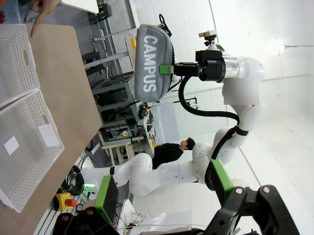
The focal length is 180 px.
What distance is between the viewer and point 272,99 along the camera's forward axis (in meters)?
3.11

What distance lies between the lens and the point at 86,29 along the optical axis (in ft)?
8.18

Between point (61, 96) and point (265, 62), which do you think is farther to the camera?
point (265, 62)

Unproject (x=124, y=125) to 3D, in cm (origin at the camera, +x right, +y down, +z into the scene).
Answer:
(-43.3, 7.0, 262.2)

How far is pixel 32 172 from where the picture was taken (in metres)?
0.42

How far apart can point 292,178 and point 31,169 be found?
265.8 centimetres

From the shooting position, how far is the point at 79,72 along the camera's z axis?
0.82 metres

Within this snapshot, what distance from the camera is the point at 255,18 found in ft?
8.40

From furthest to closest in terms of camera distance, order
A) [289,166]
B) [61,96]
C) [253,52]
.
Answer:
[253,52]
[289,166]
[61,96]

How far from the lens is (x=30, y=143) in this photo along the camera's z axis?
0.49 meters

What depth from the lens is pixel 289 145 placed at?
7.733 feet

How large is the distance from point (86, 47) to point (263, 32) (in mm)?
3190

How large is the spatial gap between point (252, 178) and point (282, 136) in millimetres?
1230

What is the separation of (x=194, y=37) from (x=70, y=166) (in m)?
3.06

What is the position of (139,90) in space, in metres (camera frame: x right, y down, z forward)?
(-0.042, -0.091, 0.514)

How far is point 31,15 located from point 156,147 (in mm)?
2329

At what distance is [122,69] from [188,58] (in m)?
1.35

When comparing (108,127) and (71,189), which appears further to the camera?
(108,127)

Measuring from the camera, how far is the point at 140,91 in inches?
20.26

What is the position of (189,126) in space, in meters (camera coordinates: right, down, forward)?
(0.745, 0.109, 3.668)

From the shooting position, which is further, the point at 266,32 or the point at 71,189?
the point at 266,32

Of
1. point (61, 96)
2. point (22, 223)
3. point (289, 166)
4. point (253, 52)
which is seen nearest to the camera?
point (22, 223)

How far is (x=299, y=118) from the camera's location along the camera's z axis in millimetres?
2893
